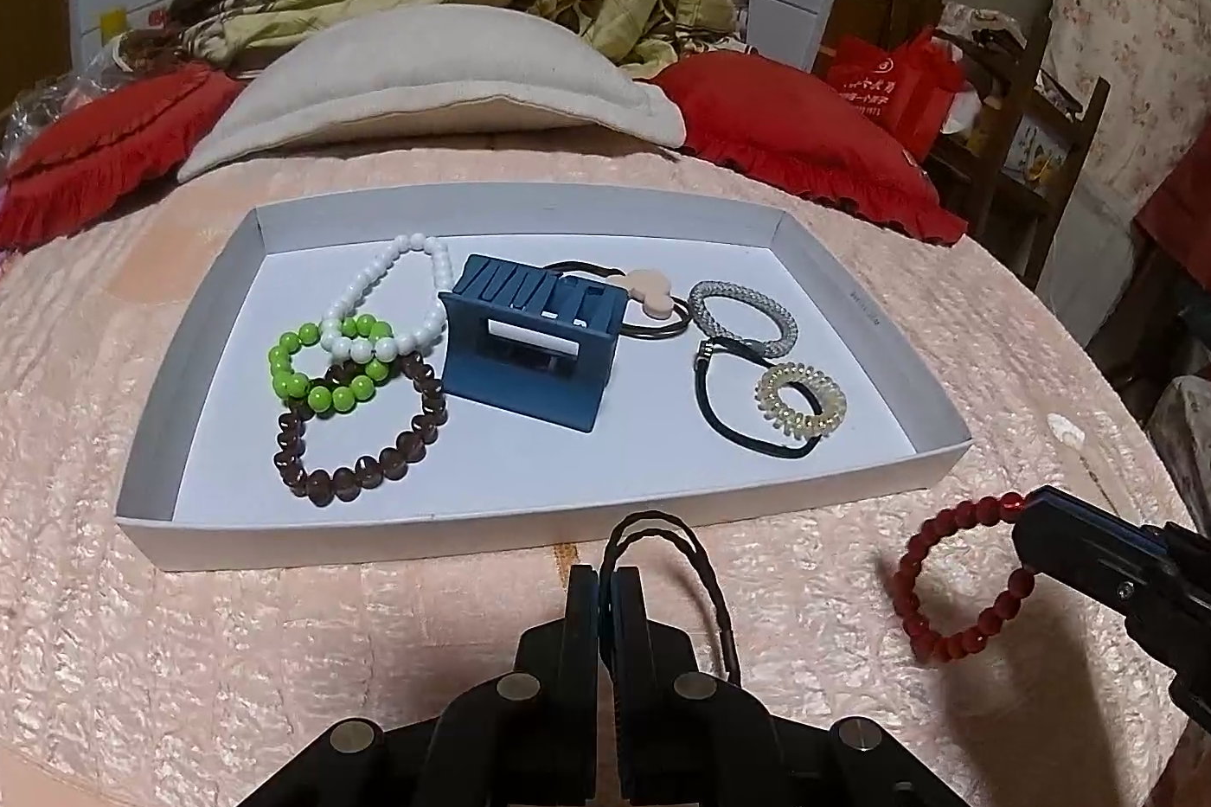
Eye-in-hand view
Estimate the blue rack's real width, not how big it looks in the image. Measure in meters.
0.061 m

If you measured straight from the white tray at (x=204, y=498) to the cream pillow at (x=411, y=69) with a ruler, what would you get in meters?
0.360 m

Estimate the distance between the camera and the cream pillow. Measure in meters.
0.318 m

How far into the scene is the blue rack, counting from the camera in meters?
0.196 m

